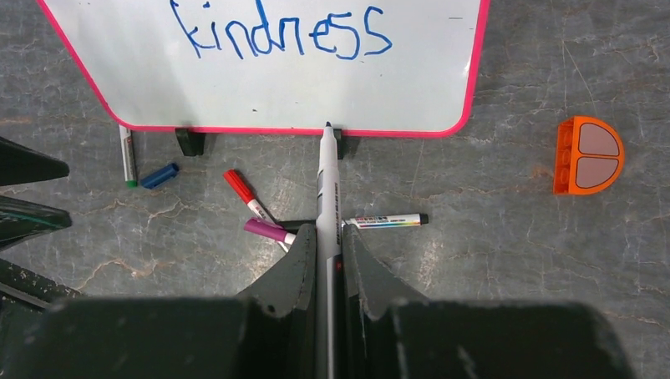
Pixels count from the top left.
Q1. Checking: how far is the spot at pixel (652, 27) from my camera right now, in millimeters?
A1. 308 millimeters from the camera.

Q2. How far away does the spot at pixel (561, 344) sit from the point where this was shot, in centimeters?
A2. Its depth is about 3.0 centimeters.

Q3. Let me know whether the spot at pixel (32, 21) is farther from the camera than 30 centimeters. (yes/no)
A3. yes

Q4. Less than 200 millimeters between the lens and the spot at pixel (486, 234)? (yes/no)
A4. no

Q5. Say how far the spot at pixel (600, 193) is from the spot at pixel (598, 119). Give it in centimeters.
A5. Around 6.8 centimeters.

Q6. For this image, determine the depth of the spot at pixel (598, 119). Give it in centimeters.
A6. It's roughly 28.5 centimeters from the lens.

